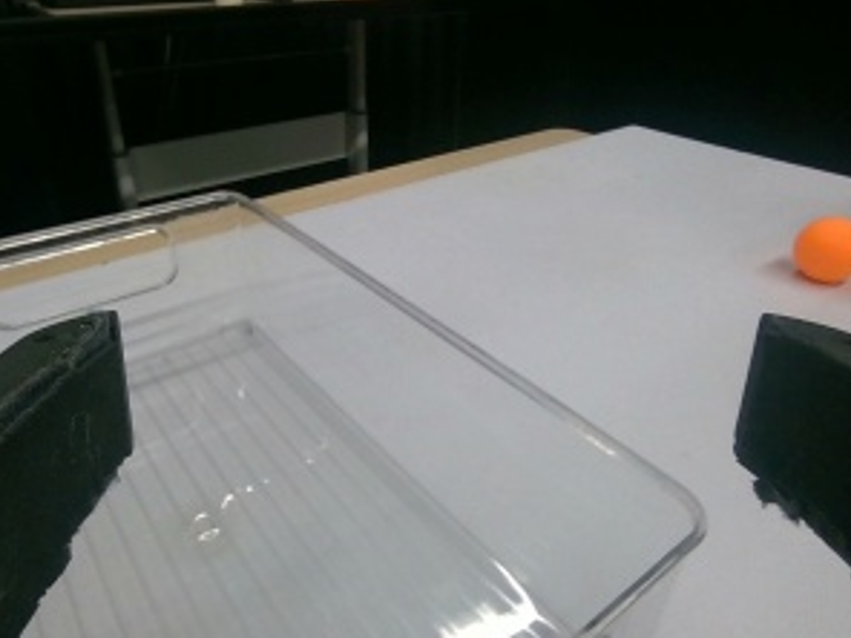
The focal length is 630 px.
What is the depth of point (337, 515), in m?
0.24
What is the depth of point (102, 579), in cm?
21.3
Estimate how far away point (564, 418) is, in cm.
16.9
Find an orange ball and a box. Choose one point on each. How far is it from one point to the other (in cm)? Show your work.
Orange ball: at (832, 248), depth ≈ 37.7 cm
Box: at (366, 489), depth ≈ 24.8 cm
Offset in the image plane ≈ 30.1 cm
Depth offset = 37.7 - 24.8 = 12.9 cm
Total distance = sqrt(offset in the image plane^2 + depth offset^2) = sqrt(30.1^2 + 12.9^2) = 32.7 cm
